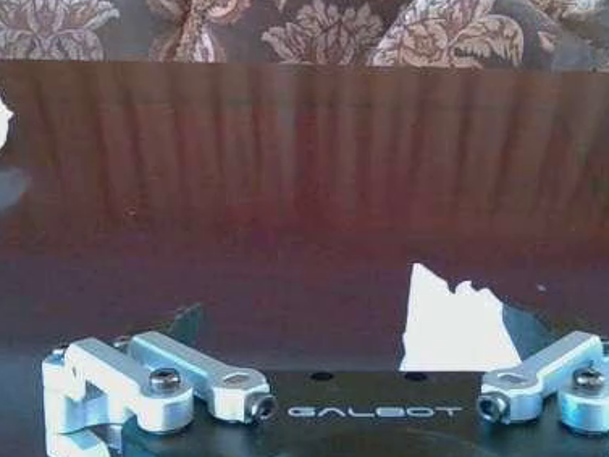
Operator: Who's farther from the camera here, the small white-dark scrap at pixel (454, 323) or the surface at (236, 128)?
1. the small white-dark scrap at pixel (454, 323)
2. the surface at (236, 128)
Robot: 2. the surface at (236, 128)
Operator: distance from camera to the surface at (175, 186)?
1. 56.4 centimeters
2. 24.0 centimeters
3. 36.8 centimeters
4. 86.5 centimeters
Robot: 3. 36.8 centimeters
Operator: Which is farther from the spot the photo was taken from, the surface at (100, 231) or the surface at (351, 360)?
1. the surface at (351, 360)
2. the surface at (100, 231)
Robot: 2. the surface at (100, 231)
Operator: Give the depth of the surface at (386, 39) relative to the camera.
1. 107.6 centimeters
2. 55.0 centimeters
Robot: 1. 107.6 centimeters
Operator: How far off is the surface at (236, 128) from the small white-dark scrap at pixel (454, 323)?
1. 20.8 centimeters
2. 40.9 centimeters
3. 158.0 centimeters
4. 80.4 centimeters
Robot: 1. 20.8 centimeters
